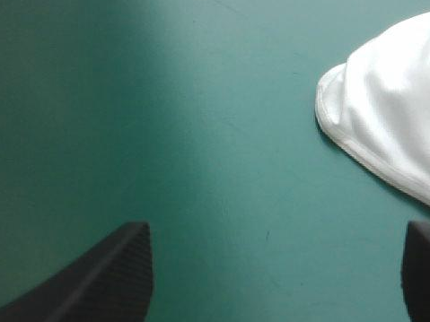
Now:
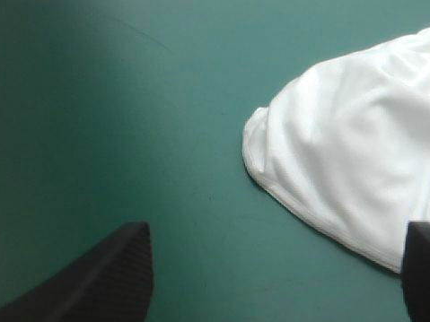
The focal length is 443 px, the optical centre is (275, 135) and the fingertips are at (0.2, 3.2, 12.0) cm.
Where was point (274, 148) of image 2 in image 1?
[351, 98]
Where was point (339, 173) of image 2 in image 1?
[428, 122]
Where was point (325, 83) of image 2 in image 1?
[413, 33]
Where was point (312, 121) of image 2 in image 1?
[397, 70]
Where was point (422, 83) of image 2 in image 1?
out of view
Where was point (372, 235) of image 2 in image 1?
out of view
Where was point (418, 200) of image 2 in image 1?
out of view
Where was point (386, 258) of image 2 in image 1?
out of view
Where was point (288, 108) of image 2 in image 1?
[369, 59]
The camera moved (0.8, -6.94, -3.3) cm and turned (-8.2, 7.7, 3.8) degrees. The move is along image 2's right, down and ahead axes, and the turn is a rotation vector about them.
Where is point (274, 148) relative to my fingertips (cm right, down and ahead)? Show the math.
Match in image 1: (351, 98)
Lens distortion: small
With the camera's turn undone = (351, 98) rotated by (8.2, -7.7, -3.8) degrees = (287, 31)
Shift in y = 31 - 148 = -117 px
Pixels from centre = 31 - 135 = -104 px
Depth = (focal length · move down - pixels from centre · move ahead) / shift = (443 · (-6.94) - (-104) · (-3.3)) / (-117) = (-3074.42 - 343.2) / (-117) = -3417.62 / (-117) = 29.2 cm
Right of the camera = (x - centre x) · depth / focal length = (274 - 275) · 29.2 / 443 = -0.1 cm
Down from the camera = (y - centre y) · depth / focal length = (148 - 135) · 29.2 / 443 = 0.9 cm
Offset = (right, down, depth) - fingertips = (-0.1, 0.9, 29.2) - (0.2, 3.2, 12.0) = (-0.3, -2.3, 17.2) cm
Is that point where the fingertips would close? no
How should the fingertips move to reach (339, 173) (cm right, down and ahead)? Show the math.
Match in image 1: (428, 122)
Lens distortion: small
With the camera's turn undone = (428, 122) rotated by (8.2, -7.7, -3.8) degrees = (363, 51)
Shift in y = 51 - 173 = -122 px
Pixels from centre = 51 - 135 = -84 px
Depth = (focal length · move down - pixels from centre · move ahead) / shift = (443 · (-6.94) - (-84) · (-3.3)) / (-122) = (-3074.42 - 277.2) / (-122) = -3351.62 / (-122) = 27.5 cm
Right of the camera = (x - centre x) · depth / focal length = (339 - 275) · 27.5 / 443 = 4.0 cm
Down from the camera = (y - centre y) · depth / focal length = (173 - 135) · 27.5 / 443 = 2.4 cm
Offset = (right, down, depth) - fingertips = (4.0, 2.4, 27.5) - (0.2, 3.2, 12.0) = (3.8, -0.8, 15.5) cm
Is that point where the fingertips would close? no
